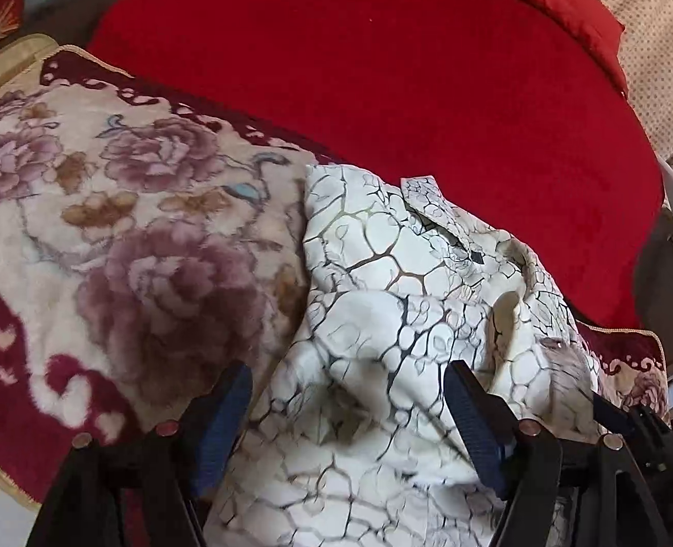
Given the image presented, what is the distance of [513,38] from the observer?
380 mm

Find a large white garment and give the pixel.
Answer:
(388, 319)

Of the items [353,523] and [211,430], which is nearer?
[211,430]

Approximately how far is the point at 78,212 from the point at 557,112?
70.4 centimetres

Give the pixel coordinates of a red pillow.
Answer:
[563,0]

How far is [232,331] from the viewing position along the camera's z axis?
19.9cm

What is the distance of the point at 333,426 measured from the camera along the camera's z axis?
18.5 centimetres

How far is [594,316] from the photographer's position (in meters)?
0.528

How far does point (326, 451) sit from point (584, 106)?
0.702 metres

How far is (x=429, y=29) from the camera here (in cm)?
37.9

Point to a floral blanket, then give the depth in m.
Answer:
(90, 237), 0.190 m

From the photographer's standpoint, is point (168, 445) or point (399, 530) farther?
point (399, 530)

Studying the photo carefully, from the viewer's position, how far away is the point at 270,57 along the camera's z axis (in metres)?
0.364

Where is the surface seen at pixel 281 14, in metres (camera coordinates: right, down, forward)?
(-0.086, -0.391, 0.354)

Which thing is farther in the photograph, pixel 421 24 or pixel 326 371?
pixel 421 24

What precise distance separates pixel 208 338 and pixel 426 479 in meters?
0.174

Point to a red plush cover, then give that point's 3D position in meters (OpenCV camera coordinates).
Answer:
(398, 83), at (0.089, -0.280, 0.397)

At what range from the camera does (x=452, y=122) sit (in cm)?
41.9

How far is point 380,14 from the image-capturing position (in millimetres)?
368

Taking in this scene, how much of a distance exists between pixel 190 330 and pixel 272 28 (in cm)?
43.2

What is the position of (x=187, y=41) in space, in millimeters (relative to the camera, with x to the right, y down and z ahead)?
(-223, -344, 336)
